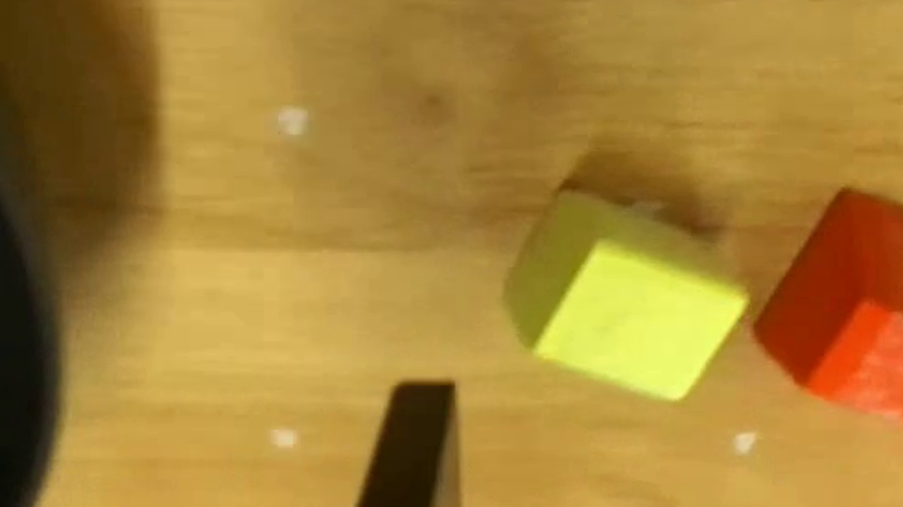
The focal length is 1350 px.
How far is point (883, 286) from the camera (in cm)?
26.3
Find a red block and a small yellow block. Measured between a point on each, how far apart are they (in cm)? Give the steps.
Red block: at (887, 327), depth ≈ 26.2 cm
Small yellow block: at (625, 295), depth ≈ 24.9 cm
Difference in the image plane ≈ 5.1 cm
Depth difference = 26.2 - 24.9 = 1.3 cm
Total distance = √(difference in the image plane² + depth difference²) = √(5.1² + 1.3²) = 5.3 cm
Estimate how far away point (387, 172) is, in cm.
26.2
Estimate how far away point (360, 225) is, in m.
0.267
